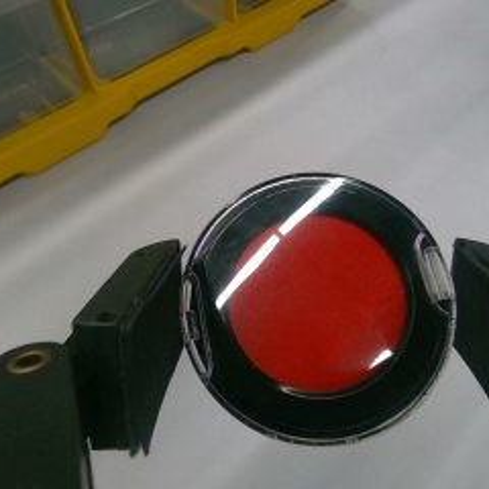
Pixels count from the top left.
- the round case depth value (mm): 83
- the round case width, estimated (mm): 51
